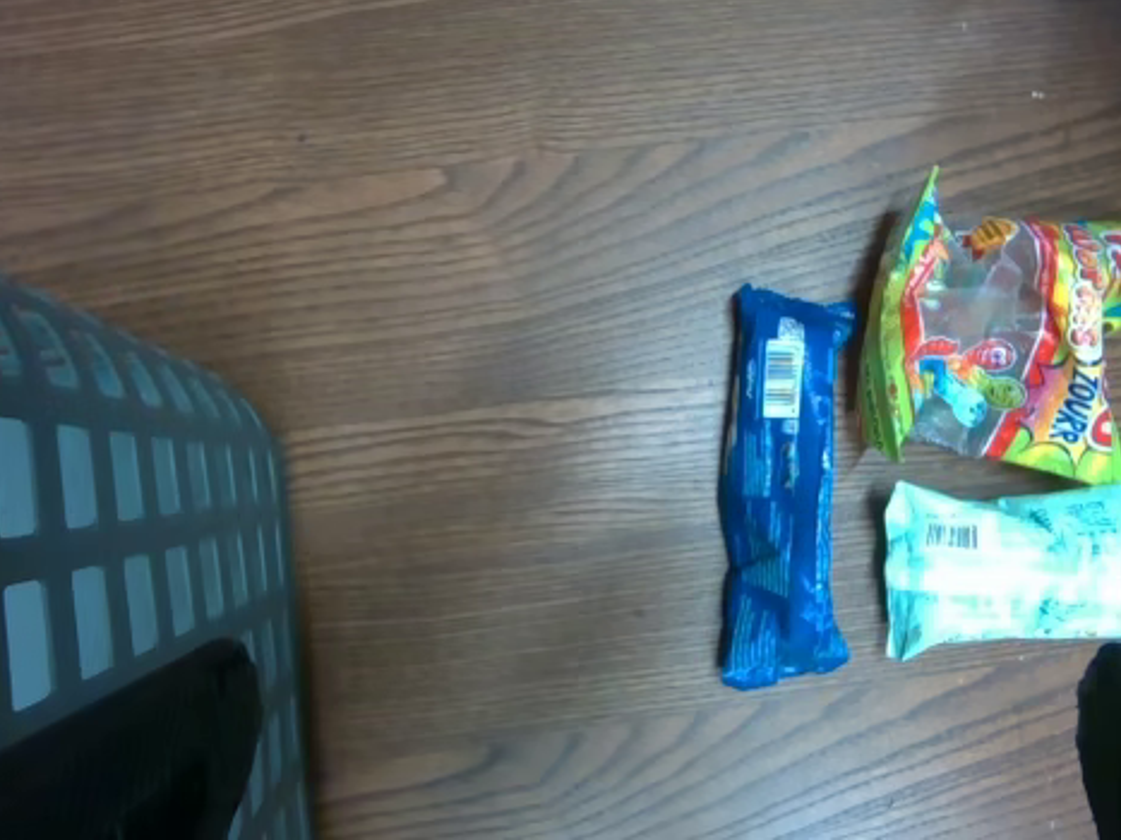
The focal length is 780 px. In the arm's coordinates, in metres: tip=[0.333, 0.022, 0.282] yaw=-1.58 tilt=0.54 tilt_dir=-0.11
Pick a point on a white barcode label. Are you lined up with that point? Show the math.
White barcode label: at (781, 351)
Spot straight below the gripper: (619, 528)
Offset right in the image: about 0.074 m
Offset up in the image: about 0.084 m
Image right, in the arm's axes = (cos(yaw), sin(yaw)) = (cos(-1.58), sin(-1.58)) = (-0.009, -1.000)
Image up, in the arm's axes = (-sin(yaw), cos(yaw)) = (1.000, -0.009)
Move = offset right * image right + offset up * image up = 0.074 * (-0.009, -1.000) + 0.084 * (1.000, -0.009) = (0.083, -0.075) m
New position = tip + move = (0.333, 0.022) + (0.083, -0.075) = (0.416, -0.053) m
Distance to move = sqrt(0.083^2 + (-0.075)^2) = 0.112 m
Lined up (within 0.02 m)? 0.112 >= 0.02, so no
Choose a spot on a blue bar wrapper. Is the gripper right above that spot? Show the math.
Blue bar wrapper: at (786, 644)
Spot straight below the gripper: (619, 528)
Offset right in the image: about 0.075 m
Offset up in the image: about -0.050 m
Image right, in the arm's axes = (cos(yaw), sin(yaw)) = (cos(-1.58), sin(-1.58)) = (-0.009, -1.000)
Image up, in the arm's axes = (-sin(yaw), cos(yaw)) = (1.000, -0.009)
Move = offset right * image right + offset up * image up = 0.075 * (-0.009, -1.000) + (-0.050) * (1.000, -0.009) = (-0.051, -0.075) m
New position = tip + move = (0.333, 0.022) + (-0.051, -0.075) = (0.282, -0.053) m
Distance to move = sqrt((-0.051)^2 + (-0.075)^2) = 0.091 m
Lined up (within 0.02 m)? 0.091 >= 0.02, so no
